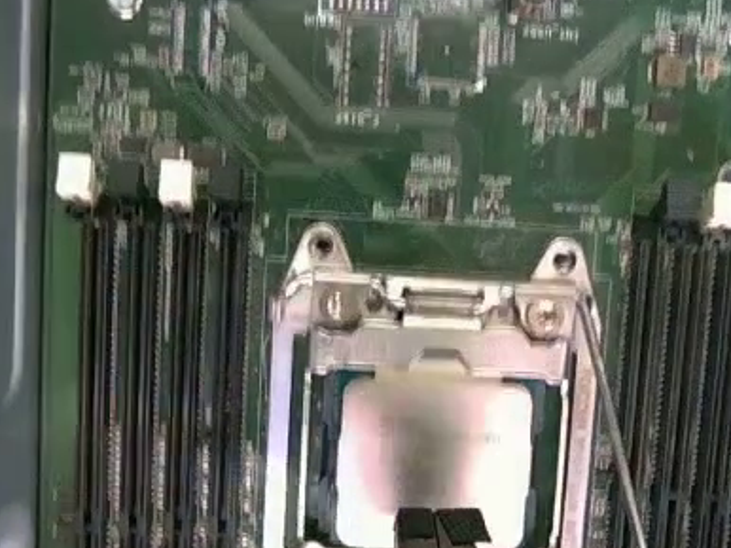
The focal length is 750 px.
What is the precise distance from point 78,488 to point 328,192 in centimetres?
9.1

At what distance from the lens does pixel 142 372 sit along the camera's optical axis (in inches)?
6.92

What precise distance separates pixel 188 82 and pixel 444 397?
0.092 meters

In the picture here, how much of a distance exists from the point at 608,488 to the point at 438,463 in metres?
0.043

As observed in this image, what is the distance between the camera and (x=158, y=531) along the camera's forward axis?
0.181 meters

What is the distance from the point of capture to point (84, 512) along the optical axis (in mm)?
180

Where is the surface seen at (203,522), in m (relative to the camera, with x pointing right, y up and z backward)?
(-0.038, -0.059, -0.180)

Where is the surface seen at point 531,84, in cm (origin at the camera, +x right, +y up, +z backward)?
(3.8, 4.4, -17.1)

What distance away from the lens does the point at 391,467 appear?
17.2 centimetres

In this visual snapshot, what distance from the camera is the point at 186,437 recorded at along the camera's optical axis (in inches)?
7.00

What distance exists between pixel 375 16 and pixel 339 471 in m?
0.104

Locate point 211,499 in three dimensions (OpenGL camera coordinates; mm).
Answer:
(-36, -53, -180)

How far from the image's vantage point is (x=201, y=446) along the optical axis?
178 millimetres

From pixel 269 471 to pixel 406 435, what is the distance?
34mm

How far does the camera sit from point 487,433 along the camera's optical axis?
17.1 cm

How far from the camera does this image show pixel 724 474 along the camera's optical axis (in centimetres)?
17.8

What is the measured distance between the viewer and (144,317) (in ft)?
0.571

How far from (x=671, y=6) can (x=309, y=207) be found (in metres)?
0.096
